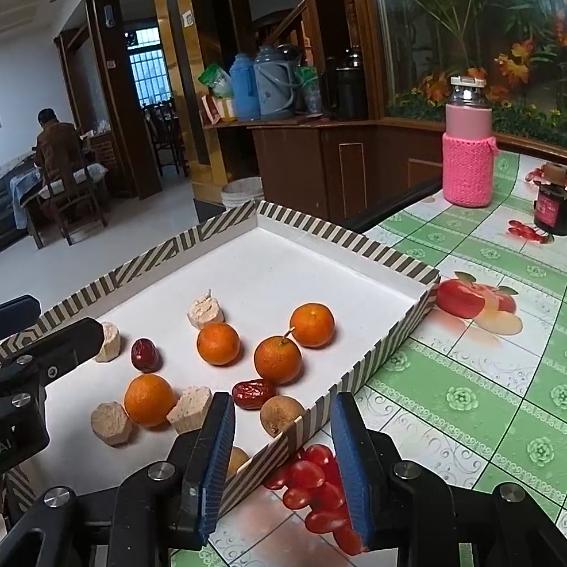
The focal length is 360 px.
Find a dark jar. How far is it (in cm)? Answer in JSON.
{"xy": [554, 204], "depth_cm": 33.9}
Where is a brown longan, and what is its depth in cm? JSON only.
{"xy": [277, 414], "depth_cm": 19.4}
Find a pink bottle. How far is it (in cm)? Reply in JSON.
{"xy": [467, 158], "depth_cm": 39.6}
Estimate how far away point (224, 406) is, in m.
0.110
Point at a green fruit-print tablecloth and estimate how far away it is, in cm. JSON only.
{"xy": [532, 365], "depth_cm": 21.4}
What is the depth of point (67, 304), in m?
0.275
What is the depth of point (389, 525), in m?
0.064
